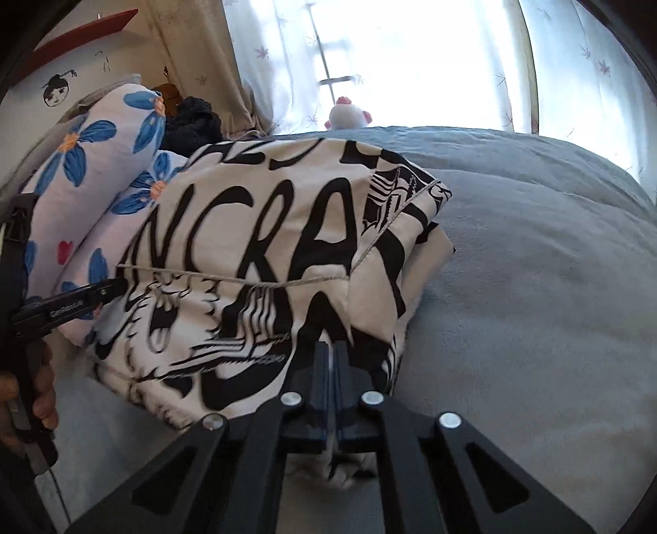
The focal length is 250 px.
(1) Depth of the spot at 320,196 from the viewer?
Solution: 169 mm
(2) Estimate how far from the lens the spot at 172,349 is.
Solution: 137 mm
(3) Report the depth value at the spot at 209,364.
Solution: 129 mm
(4) From where this photo was taken, how far away is the spot at 497,385?
Solution: 181 mm
(5) Tell me which of the spot at 356,358 and the spot at 142,304 is more distant from the lens.
Solution: the spot at 142,304
(6) need distance the spot at 172,349 to the spot at 209,364
Solution: 33 mm
(7) So how far is the spot at 142,447 from the spot at 142,304?
Solution: 229 mm
(8) The spot at 142,447 is how far from the camera?
Solution: 208 mm
